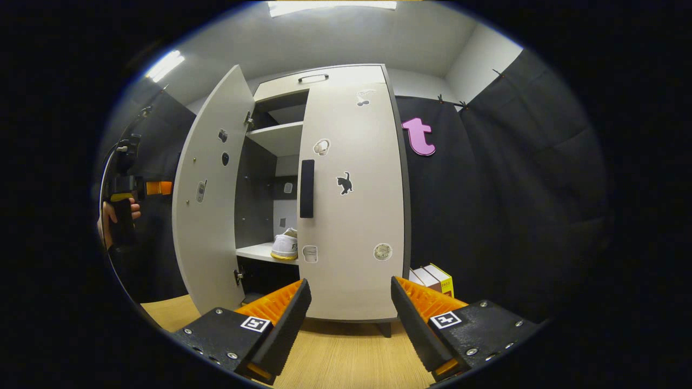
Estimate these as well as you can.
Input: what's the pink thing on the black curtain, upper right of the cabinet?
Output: a pink letter "t"
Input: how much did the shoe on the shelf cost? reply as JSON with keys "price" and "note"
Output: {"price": null, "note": "can't tell the price from the photo"}
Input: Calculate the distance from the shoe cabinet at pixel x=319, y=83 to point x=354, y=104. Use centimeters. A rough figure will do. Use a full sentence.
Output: The straight-line distance between the shoe cabinet at pixel x=319, y=83 and point x=354, y=104 is 19 cm.
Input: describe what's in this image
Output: A wrist or hand-held gripper camera faces a tall off-white cabinet with its left door open and a shoe on a shelf inside, with black curtains around it and a wood-look floor below.
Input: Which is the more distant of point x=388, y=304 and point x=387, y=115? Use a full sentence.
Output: In terms of distance to the camera, between point x=388, y=304 and point x=387, y=115 the larger belongs to point x=387, y=115.
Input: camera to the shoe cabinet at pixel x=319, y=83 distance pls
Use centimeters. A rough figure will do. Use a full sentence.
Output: The shoe cabinet at pixel x=319, y=83 is at a depth of 47 cm.
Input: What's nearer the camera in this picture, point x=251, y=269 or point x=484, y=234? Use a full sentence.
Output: Of point x=251, y=269 and point x=484, y=234, the shallower in depth is point x=251, y=269.
